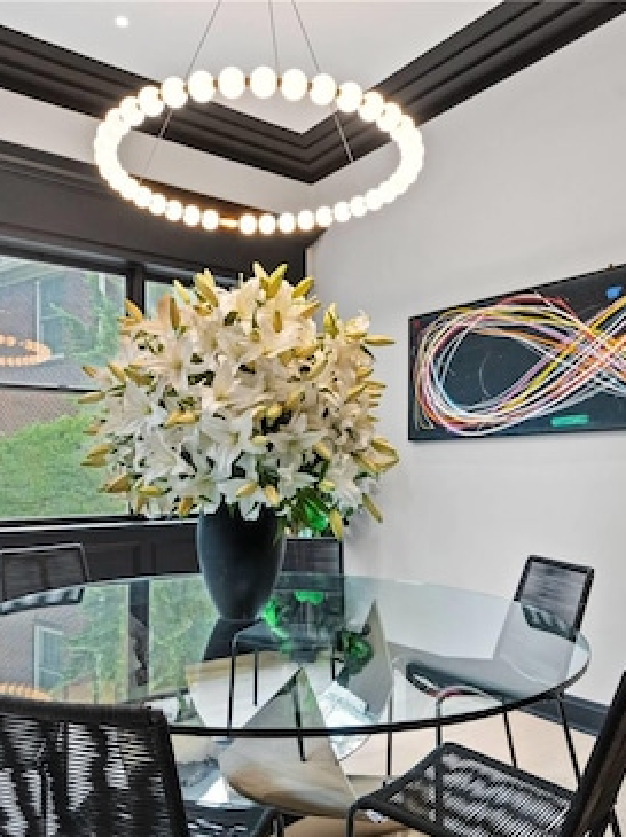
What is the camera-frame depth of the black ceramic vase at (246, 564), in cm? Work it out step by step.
Edges: (236, 508), (236, 623)
Real size parallel to the image plane ≈ 30.6 cm
Size in the image = 623 - 508 = 115 px
Focal length ≈ 720 px
Distance = focal length · real size / size in the image = 720 · 30.6 / 115 = 191.6 cm
